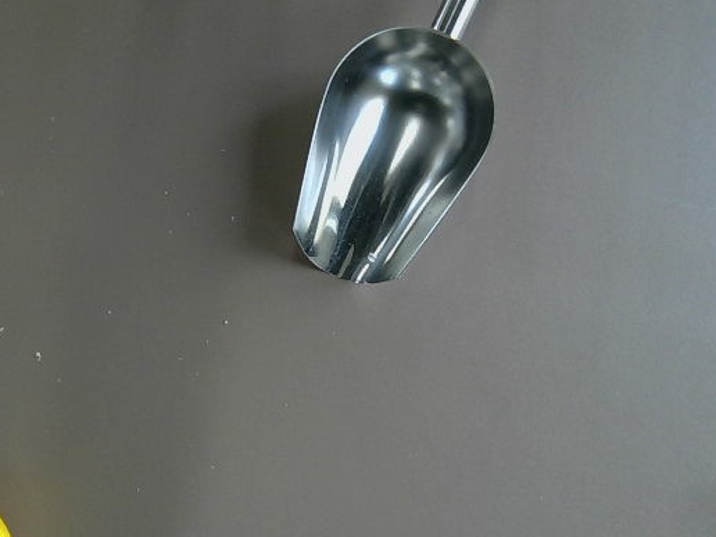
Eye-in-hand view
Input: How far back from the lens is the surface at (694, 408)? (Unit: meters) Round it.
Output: About 0.40 meters from the camera.
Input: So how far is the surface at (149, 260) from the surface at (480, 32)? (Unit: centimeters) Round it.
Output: I get 25 centimeters.
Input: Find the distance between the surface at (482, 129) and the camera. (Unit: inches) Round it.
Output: 14 inches or so.
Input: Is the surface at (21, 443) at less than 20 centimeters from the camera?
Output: No.
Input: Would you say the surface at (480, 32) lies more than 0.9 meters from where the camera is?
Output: No.
